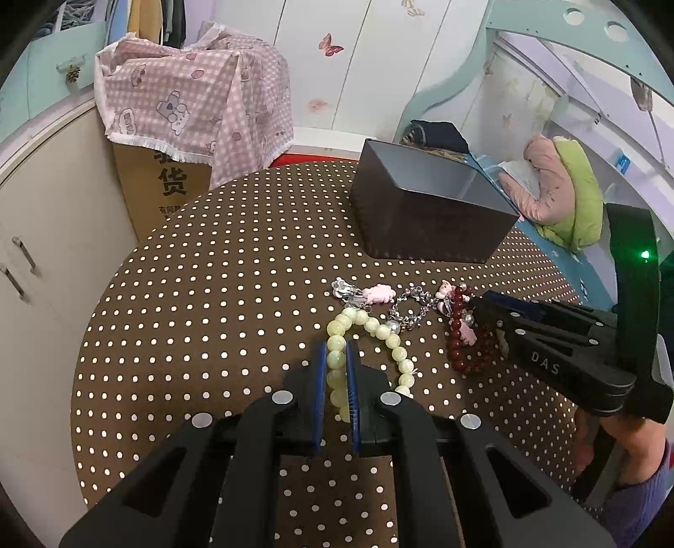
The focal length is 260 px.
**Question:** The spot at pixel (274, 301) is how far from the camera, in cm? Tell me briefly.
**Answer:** Roughly 16.9 cm from the viewpoint.

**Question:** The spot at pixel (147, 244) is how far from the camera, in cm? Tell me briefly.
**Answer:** Roughly 17.2 cm from the viewpoint.

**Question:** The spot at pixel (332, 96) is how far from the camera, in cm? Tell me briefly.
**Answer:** Roughly 114.4 cm from the viewpoint.

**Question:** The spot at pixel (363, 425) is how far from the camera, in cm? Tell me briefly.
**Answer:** Roughly 7.0 cm from the viewpoint.

